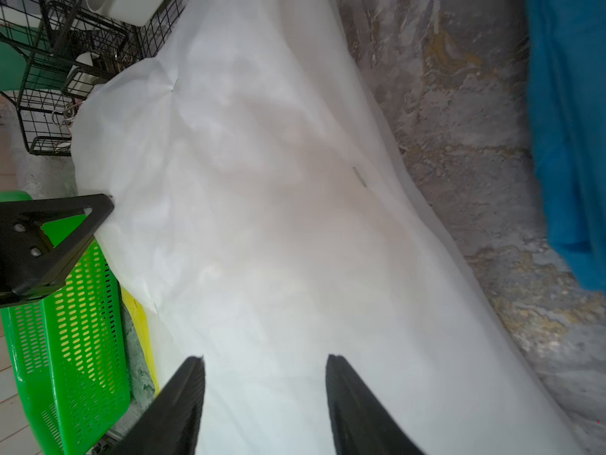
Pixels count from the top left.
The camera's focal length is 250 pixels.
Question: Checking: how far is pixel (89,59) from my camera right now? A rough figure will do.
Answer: Roughly 24 cm.

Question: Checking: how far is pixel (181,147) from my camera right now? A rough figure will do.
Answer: Roughly 16 cm.

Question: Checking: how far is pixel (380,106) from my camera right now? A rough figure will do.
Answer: Roughly 17 cm.

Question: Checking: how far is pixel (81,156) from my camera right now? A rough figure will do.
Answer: Roughly 21 cm.

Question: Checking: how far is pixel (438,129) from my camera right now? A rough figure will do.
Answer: Roughly 16 cm.

